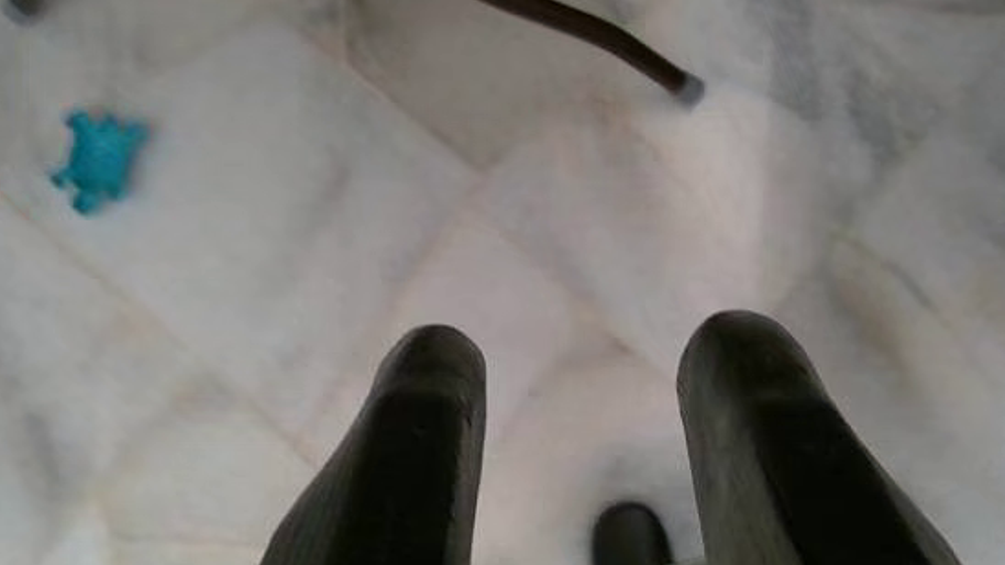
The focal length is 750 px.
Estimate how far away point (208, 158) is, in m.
0.667
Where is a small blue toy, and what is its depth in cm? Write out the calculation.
Position in the image: (107, 144)
Edges: (80, 211), (110, 115)
Size in the image = √((110 − 80)² + (211 − 115)²) = 101 px
Actual size ≈ 9.0 cm
Distance = focal length × actual size / size in the image = 750 × 9.0 / 101 = 66.8 cm
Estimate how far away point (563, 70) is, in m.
0.671
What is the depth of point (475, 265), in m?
0.656
